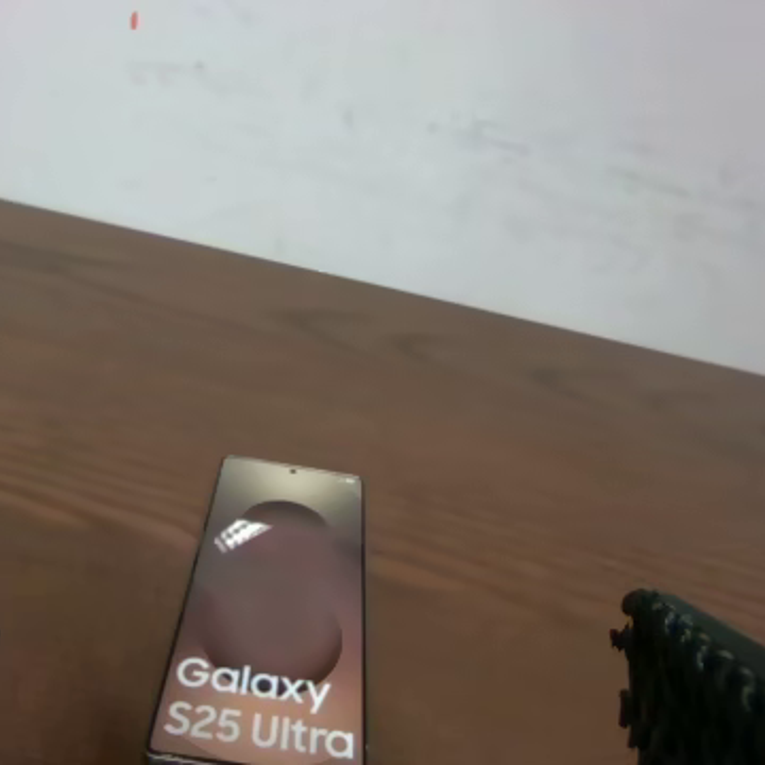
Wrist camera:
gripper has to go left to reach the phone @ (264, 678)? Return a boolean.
true
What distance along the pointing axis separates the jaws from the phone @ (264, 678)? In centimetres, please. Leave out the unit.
11.2
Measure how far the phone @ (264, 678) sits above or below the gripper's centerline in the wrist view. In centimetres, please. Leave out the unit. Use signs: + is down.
+14.0
